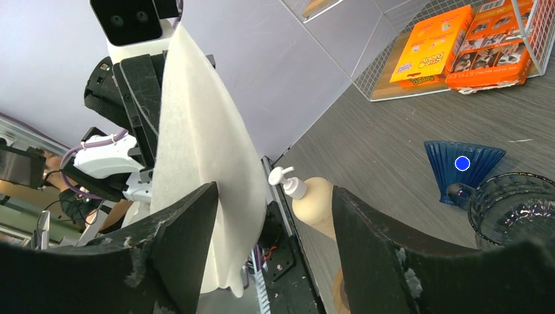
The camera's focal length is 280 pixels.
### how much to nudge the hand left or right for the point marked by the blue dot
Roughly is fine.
Looks like 23 centimetres to the right.

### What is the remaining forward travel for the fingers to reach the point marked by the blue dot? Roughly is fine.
Close to 14 centimetres.

